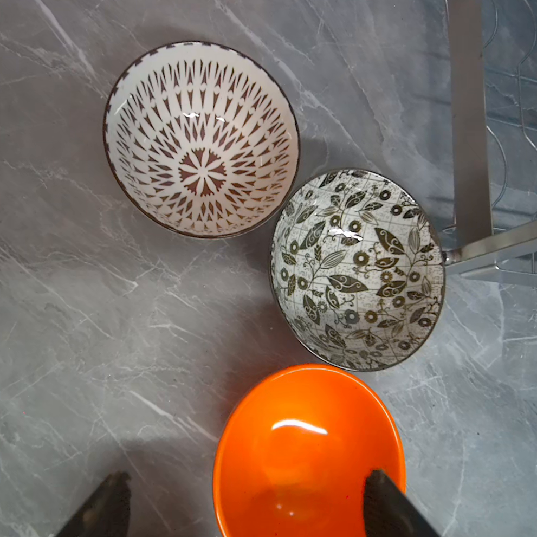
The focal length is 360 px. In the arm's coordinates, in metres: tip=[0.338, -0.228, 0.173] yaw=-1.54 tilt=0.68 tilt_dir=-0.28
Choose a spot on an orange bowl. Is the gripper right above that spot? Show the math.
Orange bowl: at (309, 434)
Where the gripper would land: (194, 407)
Error right in the image ≈ 0.073 m
Error up in the image ≈ -0.016 m
Image right, in the arm's axes = (cos(yaw), sin(yaw)) = (cos(-1.54), sin(-1.54)) = (0.031, -1.000)
Image up, in the arm's axes = (-sin(yaw), cos(yaw)) = (1.000, 0.031)
Move = error right × image right + error up × image up = 0.073 × (0.031, -1.000) + (-0.016) × (1.000, 0.031) = (-0.014, -0.073) m
Target = tip + move = (0.338, -0.228) + (-0.014, -0.073) = (0.324, -0.301) m
Distance to move = √((-0.014)² + (-0.073)²) = 0.074 m
Lined up (within 0.02 m)? 0.074 ≥ 0.02, so no
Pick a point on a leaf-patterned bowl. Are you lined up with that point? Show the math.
Leaf-patterned bowl: at (356, 252)
Where the gripper would land: (194, 407)
Error right in the image ≈ 0.115 m
Error up in the image ≈ 0.102 m
Image right, in the arm's axes = (cos(yaw), sin(yaw)) = (cos(-1.54), sin(-1.54)) = (0.031, -1.000)
Image up, in the arm's axes = (-sin(yaw), cos(yaw)) = (1.000, 0.031)
Move = error right × image right + error up × image up = 0.115 × (0.031, -1.000) + 0.102 × (1.000, 0.031) = (0.106, -0.112) m
Target = tip + move = (0.338, -0.228) + (0.106, -0.112) = (0.444, -0.340) m
Distance to move = √(0.106² + (-0.112)²) = 0.154 m
Lined up (within 0.02 m)? 0.154 ≥ 0.02, so no
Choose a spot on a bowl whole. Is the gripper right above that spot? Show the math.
Bowl whole: at (201, 136)
Where the gripper would land: (194, 407)
Error right in the image ≈ -0.001 m
Error up in the image ≈ 0.173 m
Image right, in the arm's axes = (cos(yaw), sin(yaw)) = (cos(-1.54), sin(-1.54)) = (0.031, -1.000)
Image up, in the arm's axes = (-sin(yaw), cos(yaw)) = (1.000, 0.031)
Move = error right × image right + error up × image up = -0.001 × (0.031, -1.000) + 0.173 × (1.000, 0.031) = (0.173, 0.006) m
Target = tip + move = (0.338, -0.228) + (0.173, 0.006) = (0.511, -0.222) m
Distance to move = √(0.173² + 0.006²) = 0.173 m
Lined up (within 0.02 m)? 0.173 ≥ 0.02, so no
